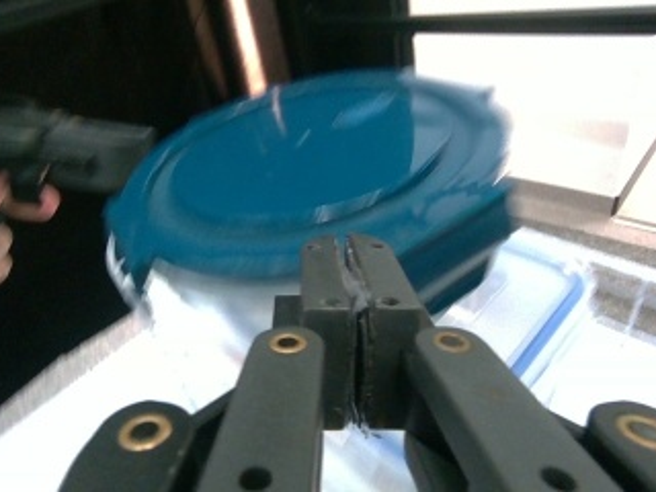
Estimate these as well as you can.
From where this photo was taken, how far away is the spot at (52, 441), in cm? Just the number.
48.2

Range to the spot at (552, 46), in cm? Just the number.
147.7

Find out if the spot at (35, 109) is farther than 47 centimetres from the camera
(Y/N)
N

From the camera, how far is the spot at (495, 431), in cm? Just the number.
5.4

